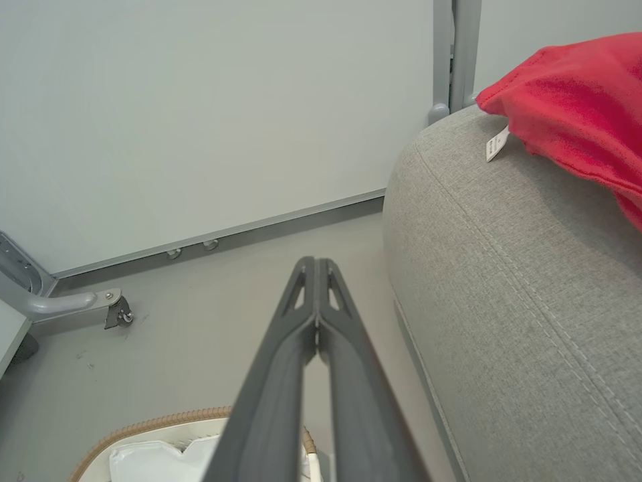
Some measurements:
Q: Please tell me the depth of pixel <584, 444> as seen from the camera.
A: 163 mm
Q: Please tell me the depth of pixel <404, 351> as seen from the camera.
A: 535 mm
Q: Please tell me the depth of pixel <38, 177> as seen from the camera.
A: 600 mm
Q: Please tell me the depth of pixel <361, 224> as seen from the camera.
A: 773 mm
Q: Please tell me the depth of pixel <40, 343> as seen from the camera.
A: 716 mm
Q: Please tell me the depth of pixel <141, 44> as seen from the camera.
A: 488 mm
